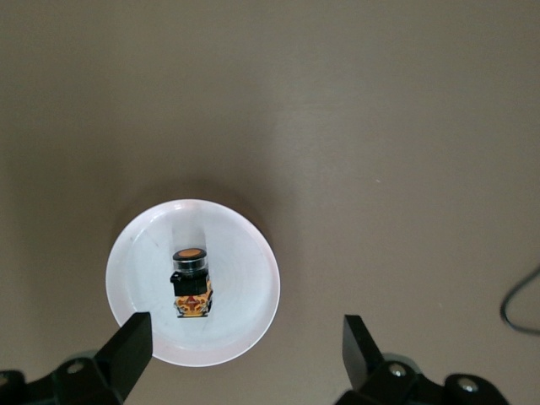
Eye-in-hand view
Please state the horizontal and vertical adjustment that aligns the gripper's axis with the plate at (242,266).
Go 1.9 cm to the left and 3.0 cm down.
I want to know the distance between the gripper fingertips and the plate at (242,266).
It measures 19.1 cm.
